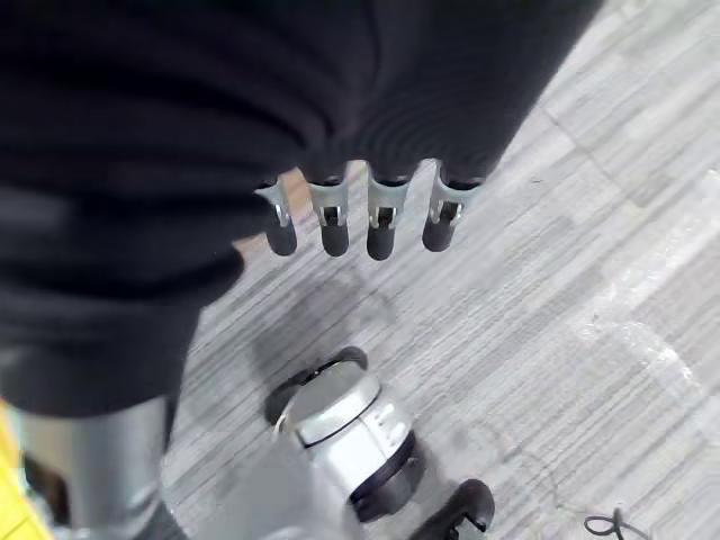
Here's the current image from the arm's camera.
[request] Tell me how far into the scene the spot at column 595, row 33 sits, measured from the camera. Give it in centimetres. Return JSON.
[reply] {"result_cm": 59.4}
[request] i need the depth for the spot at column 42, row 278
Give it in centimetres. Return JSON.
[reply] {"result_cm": 5.1}
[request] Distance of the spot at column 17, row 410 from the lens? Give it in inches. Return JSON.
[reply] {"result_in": 2.4}
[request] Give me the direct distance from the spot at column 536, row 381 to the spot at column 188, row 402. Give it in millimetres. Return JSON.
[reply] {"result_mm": 566}
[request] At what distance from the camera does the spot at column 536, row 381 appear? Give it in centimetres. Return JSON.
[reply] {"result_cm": 56.9}
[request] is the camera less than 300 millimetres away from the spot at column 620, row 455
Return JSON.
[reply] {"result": false}
